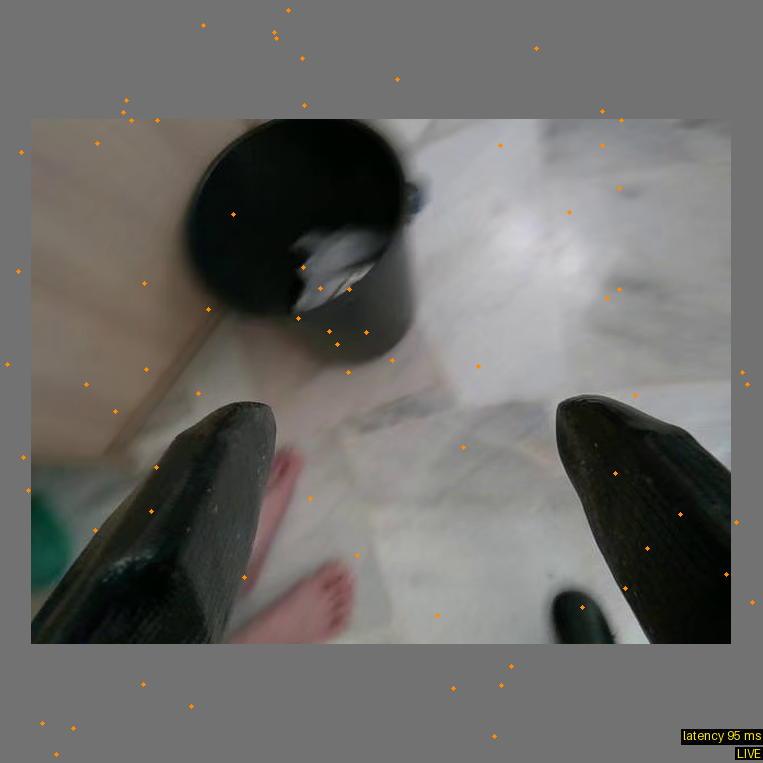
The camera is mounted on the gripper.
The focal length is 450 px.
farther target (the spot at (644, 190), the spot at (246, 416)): the spot at (644, 190)
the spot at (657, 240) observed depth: 78.4 centimeters
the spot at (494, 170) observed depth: 82.4 centimeters
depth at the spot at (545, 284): 73.3 centimeters
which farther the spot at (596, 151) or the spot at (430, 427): the spot at (596, 151)
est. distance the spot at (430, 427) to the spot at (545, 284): 30.6 centimeters
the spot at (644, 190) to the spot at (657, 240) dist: 10.2 centimeters
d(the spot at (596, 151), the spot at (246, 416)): 95.5 centimeters
